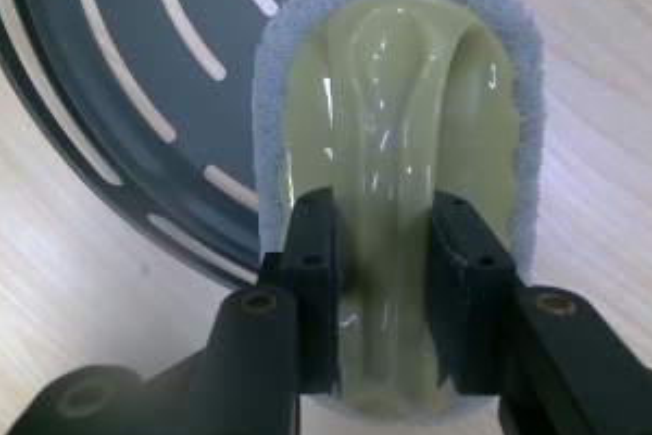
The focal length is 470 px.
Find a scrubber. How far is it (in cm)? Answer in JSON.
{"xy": [398, 114], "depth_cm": 9.8}
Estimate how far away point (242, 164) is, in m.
0.238
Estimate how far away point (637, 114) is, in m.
0.217
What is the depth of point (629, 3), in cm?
21.3
